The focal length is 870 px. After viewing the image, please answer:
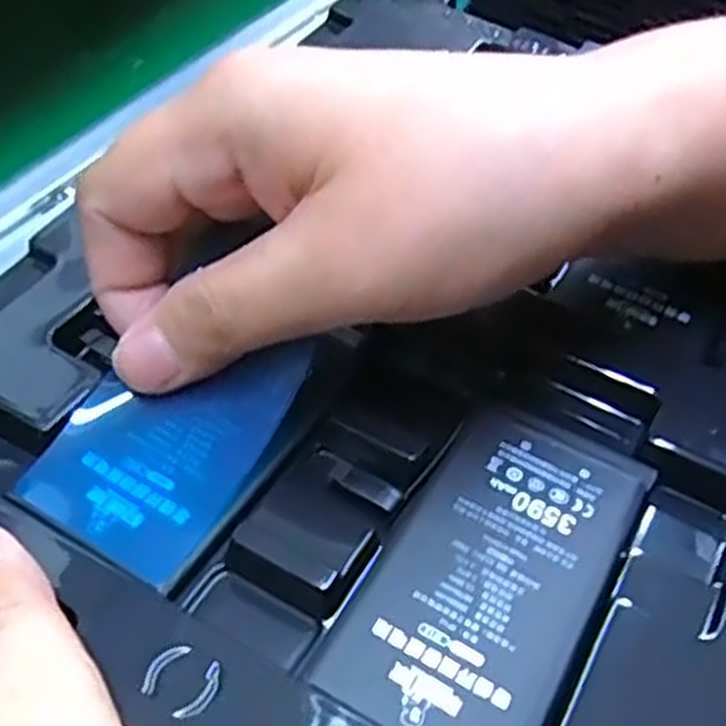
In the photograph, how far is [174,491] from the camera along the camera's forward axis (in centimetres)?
19.1

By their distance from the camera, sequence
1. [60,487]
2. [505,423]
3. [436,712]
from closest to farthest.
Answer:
[436,712]
[60,487]
[505,423]

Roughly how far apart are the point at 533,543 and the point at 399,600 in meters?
0.033

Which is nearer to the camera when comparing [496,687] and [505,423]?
[496,687]

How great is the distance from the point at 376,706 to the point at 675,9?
1.138ft

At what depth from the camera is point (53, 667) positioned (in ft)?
0.469

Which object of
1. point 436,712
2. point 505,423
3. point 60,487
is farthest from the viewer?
point 505,423

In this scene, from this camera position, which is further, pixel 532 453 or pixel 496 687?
pixel 532 453

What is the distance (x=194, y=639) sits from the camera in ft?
0.534

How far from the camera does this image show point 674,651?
0.167 meters

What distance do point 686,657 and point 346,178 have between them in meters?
0.113

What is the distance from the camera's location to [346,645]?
17.0 cm

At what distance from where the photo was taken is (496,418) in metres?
0.212

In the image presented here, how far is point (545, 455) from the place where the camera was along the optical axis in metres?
0.204

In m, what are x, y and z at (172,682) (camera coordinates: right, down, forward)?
(-0.034, 0.058, 0.157)

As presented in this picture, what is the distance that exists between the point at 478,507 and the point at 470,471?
10 millimetres

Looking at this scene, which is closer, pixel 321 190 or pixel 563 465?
pixel 321 190

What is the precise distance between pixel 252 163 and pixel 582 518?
0.104m

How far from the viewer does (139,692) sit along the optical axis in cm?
15.4

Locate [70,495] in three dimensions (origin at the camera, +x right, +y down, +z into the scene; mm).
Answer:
(-63, 28, 188)

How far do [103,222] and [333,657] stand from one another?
10.3 cm

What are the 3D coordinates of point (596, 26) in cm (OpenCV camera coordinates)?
(11.1, -16.0, 41.8)

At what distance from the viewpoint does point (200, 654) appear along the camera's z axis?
0.161 meters
